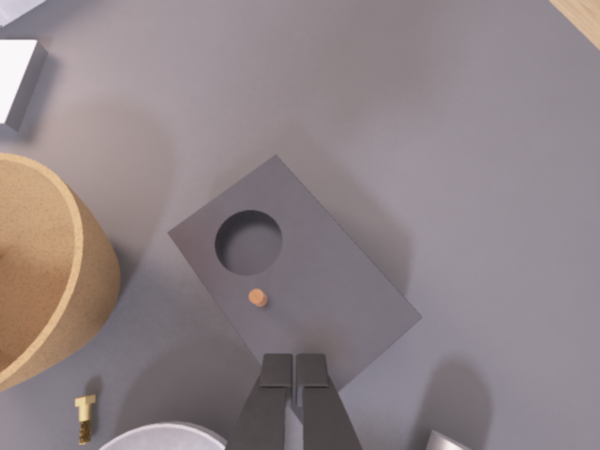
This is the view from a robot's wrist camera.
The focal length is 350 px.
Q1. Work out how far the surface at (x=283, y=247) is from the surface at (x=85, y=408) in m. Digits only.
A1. 0.19

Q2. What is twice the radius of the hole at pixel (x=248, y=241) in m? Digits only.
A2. 0.05

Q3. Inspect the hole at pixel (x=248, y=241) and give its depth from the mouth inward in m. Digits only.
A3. 0.02

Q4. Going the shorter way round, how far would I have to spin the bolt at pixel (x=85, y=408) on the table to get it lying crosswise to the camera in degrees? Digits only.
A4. 79

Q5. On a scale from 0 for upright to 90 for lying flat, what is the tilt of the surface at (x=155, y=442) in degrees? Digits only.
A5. 46

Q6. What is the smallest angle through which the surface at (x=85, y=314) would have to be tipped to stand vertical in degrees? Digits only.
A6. 13

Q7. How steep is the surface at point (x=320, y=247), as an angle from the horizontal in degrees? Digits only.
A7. 0

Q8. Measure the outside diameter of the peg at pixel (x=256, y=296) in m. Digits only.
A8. 0.01

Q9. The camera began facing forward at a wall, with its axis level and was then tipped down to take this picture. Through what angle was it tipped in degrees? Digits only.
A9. 71

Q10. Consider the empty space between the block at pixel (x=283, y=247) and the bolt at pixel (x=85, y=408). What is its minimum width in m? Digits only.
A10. 0.12

